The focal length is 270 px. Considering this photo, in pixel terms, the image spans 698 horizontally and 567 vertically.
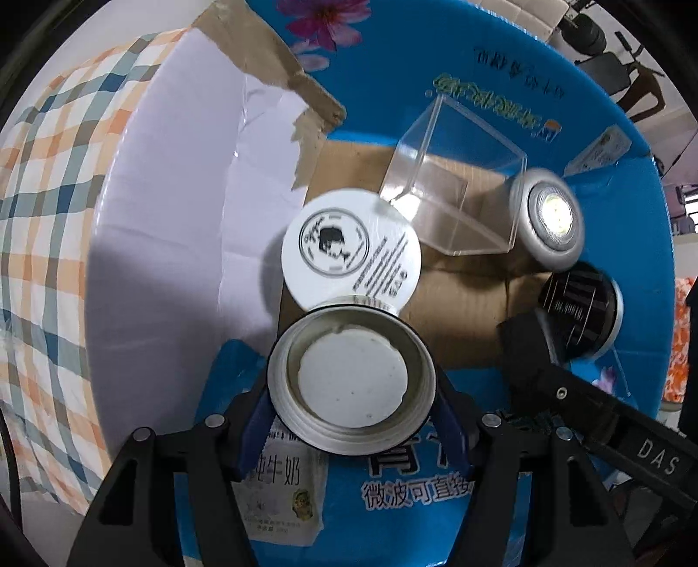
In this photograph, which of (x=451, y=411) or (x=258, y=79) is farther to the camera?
(x=258, y=79)

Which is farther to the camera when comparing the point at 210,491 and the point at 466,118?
the point at 466,118

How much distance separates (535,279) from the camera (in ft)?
0.621

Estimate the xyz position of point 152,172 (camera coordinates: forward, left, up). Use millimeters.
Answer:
(65, 67, 42)

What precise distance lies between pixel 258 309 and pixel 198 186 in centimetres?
7.9

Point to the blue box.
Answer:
(502,66)

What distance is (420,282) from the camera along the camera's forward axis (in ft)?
0.572

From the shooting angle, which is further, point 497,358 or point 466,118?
point 497,358

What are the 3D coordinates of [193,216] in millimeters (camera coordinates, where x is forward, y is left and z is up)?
(96, 66, 34)

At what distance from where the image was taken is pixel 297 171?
0.494 ft

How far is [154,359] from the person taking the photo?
0.263 feet

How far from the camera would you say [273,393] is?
3.70 inches

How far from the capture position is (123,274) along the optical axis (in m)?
0.062

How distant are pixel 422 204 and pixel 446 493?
0.544 feet

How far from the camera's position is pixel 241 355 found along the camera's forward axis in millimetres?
136

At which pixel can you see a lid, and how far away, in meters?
(351, 375), 0.097 meters

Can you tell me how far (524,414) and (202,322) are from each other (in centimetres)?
18.2

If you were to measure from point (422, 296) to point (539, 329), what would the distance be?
80 millimetres

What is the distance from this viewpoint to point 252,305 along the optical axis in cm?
14.7
